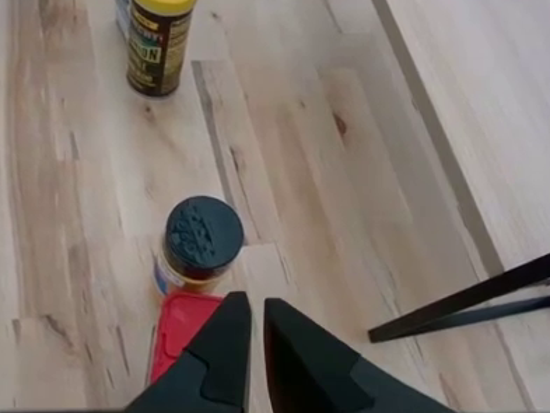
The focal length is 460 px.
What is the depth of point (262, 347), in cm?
10.2
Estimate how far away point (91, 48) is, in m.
0.426
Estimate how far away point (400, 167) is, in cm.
44.6
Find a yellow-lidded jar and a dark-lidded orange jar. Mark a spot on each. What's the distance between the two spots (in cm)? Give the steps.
Yellow-lidded jar: at (161, 70), depth ≈ 38.7 cm
Dark-lidded orange jar: at (195, 256), depth ≈ 25.0 cm
Gap in the image plane ≈ 15.7 cm
Depth gap = 38.7 - 25.0 = 13.7 cm
Total distance = √(gap in the image plane² + depth gap²) = √(15.7² + 13.7²) = 20.8 cm
